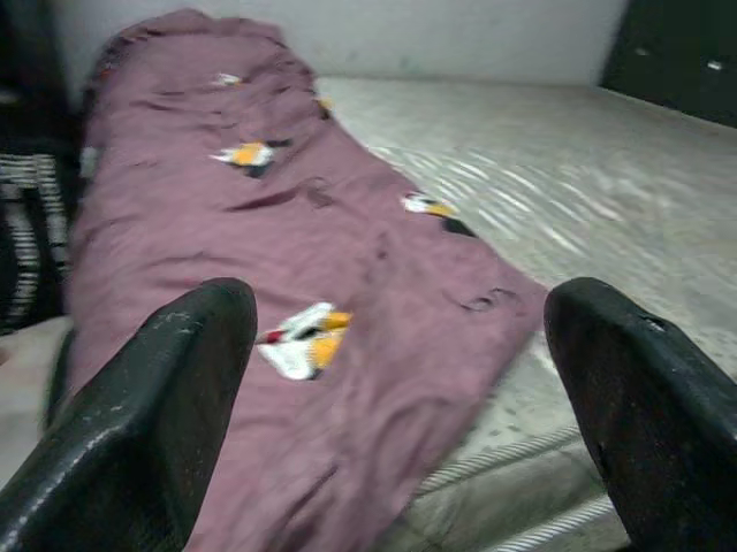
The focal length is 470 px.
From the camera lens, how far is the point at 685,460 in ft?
0.201

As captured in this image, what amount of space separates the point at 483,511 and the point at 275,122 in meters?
0.717

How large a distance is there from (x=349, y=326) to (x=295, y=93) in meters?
0.780

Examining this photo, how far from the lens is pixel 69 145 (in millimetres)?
950

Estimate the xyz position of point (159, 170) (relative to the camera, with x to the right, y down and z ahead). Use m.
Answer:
(-0.299, -0.147, 0.657)

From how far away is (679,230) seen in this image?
71.4 cm

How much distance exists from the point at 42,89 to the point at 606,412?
46.59 inches

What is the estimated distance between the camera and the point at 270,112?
86.3cm

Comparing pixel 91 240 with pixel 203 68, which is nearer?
pixel 91 240

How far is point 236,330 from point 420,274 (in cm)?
32.7

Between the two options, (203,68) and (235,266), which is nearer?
(235,266)

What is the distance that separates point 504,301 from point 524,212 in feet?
1.123

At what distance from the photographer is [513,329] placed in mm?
395

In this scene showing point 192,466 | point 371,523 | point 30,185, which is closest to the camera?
point 192,466

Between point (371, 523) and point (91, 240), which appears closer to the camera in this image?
point (371, 523)

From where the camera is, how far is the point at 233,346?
9.0 centimetres

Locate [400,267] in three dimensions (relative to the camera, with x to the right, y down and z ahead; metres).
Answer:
(0.024, -0.007, 0.406)

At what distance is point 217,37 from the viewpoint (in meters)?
1.164

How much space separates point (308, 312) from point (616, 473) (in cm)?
35.2

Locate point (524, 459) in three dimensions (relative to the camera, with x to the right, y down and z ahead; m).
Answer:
(0.111, 0.134, 0.341)

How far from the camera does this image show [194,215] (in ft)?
1.818

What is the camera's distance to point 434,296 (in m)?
0.380

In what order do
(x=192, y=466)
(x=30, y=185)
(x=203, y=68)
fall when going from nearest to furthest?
1. (x=192, y=466)
2. (x=30, y=185)
3. (x=203, y=68)
